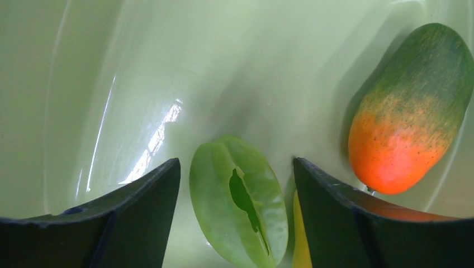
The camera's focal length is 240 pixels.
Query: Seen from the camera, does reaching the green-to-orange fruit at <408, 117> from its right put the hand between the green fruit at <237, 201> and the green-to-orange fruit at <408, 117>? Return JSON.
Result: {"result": "no"}
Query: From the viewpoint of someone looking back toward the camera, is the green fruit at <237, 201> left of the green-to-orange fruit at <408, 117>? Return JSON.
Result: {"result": "no"}
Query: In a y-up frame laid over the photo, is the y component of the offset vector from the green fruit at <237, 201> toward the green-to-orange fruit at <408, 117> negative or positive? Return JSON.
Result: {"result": "positive"}
